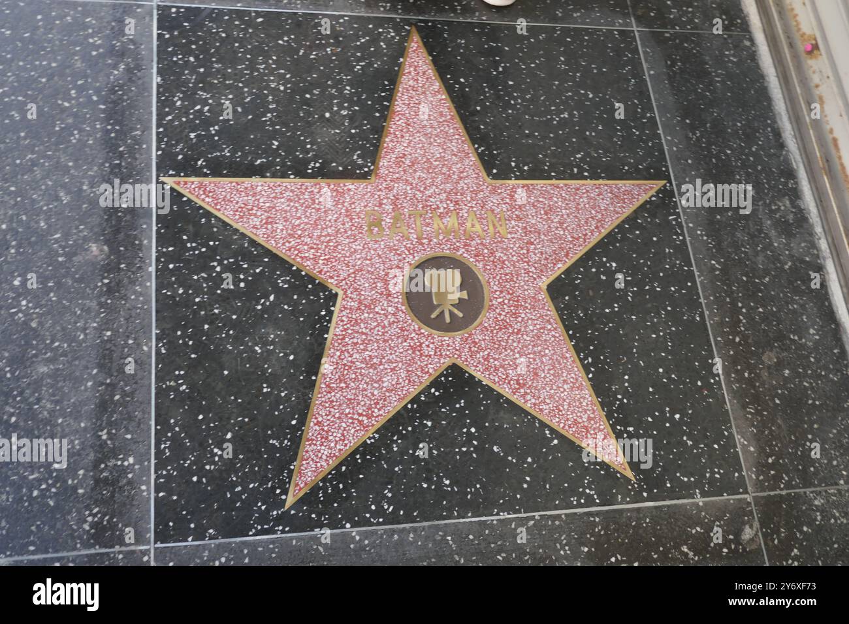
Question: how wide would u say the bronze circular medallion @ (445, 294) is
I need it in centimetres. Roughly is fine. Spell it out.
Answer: Fourteen centimetres

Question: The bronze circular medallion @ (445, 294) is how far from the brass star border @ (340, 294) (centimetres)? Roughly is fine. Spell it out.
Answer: Seventeen centimetres

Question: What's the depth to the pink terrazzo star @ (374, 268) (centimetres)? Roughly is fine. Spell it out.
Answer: One hundred forty-seven centimetres

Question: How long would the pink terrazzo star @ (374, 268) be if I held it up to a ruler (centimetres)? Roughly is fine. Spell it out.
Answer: Eighty-seven centimetres

